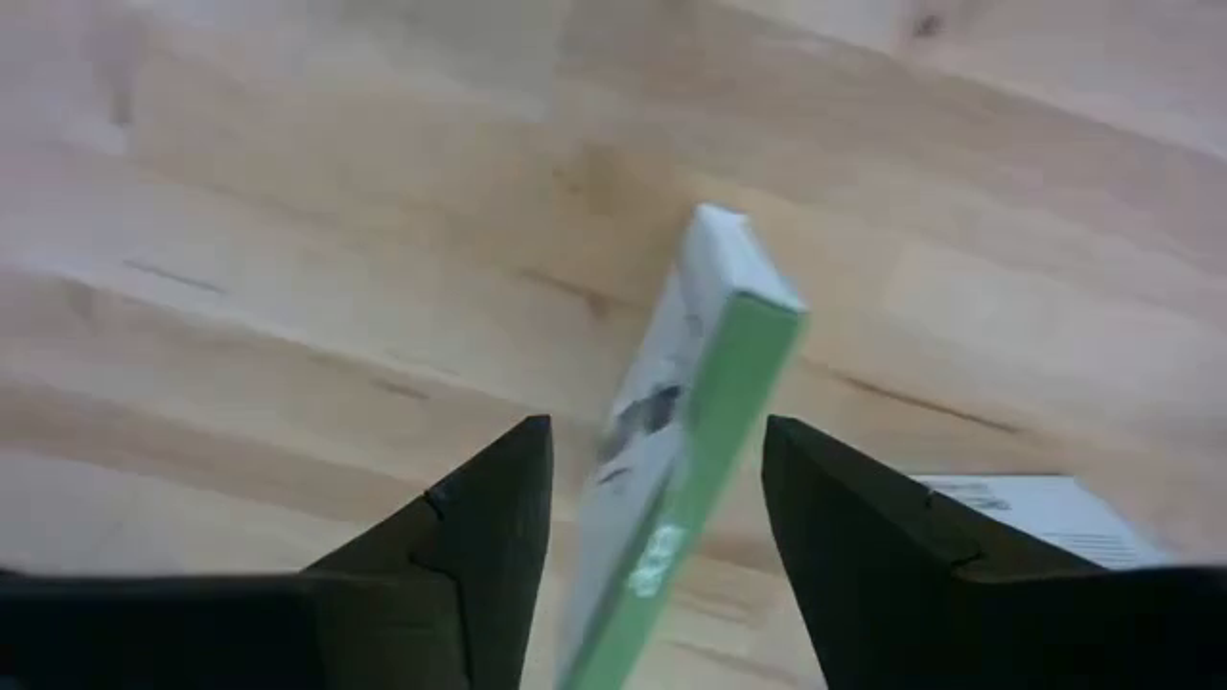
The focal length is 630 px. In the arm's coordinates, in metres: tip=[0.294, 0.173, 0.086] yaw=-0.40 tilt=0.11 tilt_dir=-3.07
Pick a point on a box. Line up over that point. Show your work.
Box: at (693, 432)
Going straight down, the gripper lands at: (672, 417)
Offset right in the image ≈ 0.004 m
Offset up in the image ≈ -0.002 m
Image right, in the arm's axes = (cos(yaw), sin(yaw)) = (cos(-0.40), sin(-0.40)) = (0.921, -0.389)
Image up, in the arm's axes = (-sin(yaw), cos(yaw)) = (0.389, 0.921)
Move = offset right × image right + offset up × image up = 0.004 × (0.921, -0.389) + (-0.002) × (0.389, 0.921) = (0.003, -0.003) m
Goal = tip + move = (0.294, 0.173) + (0.003, -0.003) = (0.297, 0.170) m
Distance to move = √(0.003² + (-0.003)²) = 0.004 m
Already lined up (within 0.02 m)? 0.004 < 0.02, so yes
